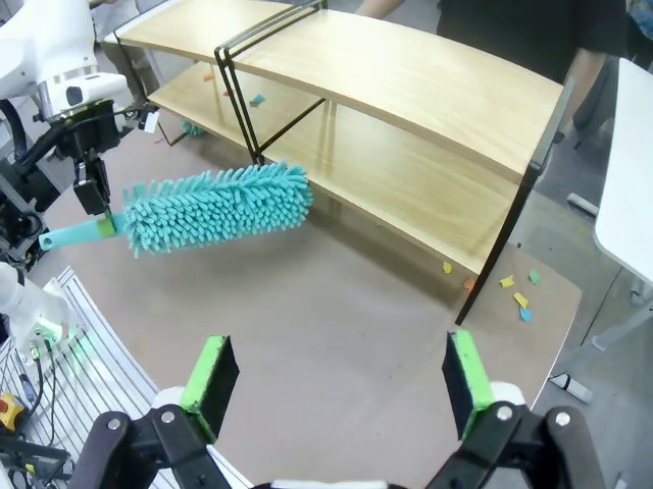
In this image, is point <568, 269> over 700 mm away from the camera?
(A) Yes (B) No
(A)
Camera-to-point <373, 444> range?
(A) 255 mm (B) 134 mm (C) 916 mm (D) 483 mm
(D)
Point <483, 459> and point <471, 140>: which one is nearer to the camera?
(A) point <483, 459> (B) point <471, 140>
(A)
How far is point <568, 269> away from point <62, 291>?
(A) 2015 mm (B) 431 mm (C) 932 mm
(A)
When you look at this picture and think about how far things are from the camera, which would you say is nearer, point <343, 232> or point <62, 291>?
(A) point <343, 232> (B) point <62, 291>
(A)
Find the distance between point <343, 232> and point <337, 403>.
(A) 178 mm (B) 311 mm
(B)
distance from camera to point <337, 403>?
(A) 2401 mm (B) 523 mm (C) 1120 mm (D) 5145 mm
(B)
